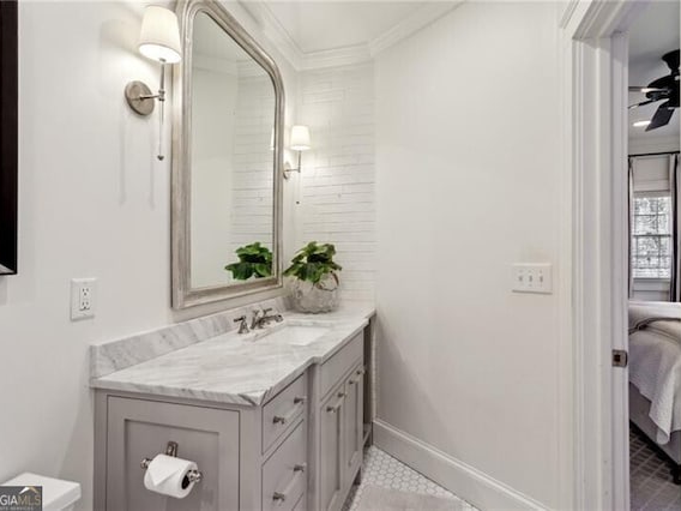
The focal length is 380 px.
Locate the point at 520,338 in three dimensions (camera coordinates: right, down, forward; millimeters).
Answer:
(799, 368, 1675)

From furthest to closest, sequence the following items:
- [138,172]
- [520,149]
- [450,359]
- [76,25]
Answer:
[450,359] → [520,149] → [138,172] → [76,25]

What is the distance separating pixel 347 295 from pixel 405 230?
2.00 feet

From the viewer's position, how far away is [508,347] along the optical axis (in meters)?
1.72

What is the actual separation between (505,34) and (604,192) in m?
0.91

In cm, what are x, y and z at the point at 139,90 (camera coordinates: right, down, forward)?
(-67, -55, 131)

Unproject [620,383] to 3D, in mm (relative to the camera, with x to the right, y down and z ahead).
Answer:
(983, 448, 1319)

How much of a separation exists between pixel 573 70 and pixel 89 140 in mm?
1637

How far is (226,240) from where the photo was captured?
5.99ft

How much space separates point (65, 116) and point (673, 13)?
306 cm

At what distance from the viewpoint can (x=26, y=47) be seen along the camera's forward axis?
987mm

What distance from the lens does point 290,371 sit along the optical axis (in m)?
1.20

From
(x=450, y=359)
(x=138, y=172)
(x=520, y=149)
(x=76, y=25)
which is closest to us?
(x=76, y=25)

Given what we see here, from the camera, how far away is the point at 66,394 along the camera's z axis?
3.58 feet

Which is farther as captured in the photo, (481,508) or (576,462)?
(481,508)

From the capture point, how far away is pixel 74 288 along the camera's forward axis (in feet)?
3.63

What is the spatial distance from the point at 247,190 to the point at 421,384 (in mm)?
1433

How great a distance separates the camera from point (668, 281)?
4691 mm

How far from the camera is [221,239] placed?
1782 mm

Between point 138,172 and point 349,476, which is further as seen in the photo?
point 349,476

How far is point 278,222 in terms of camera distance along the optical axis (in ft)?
7.74

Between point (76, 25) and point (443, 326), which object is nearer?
point (76, 25)

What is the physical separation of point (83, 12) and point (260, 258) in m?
1.29
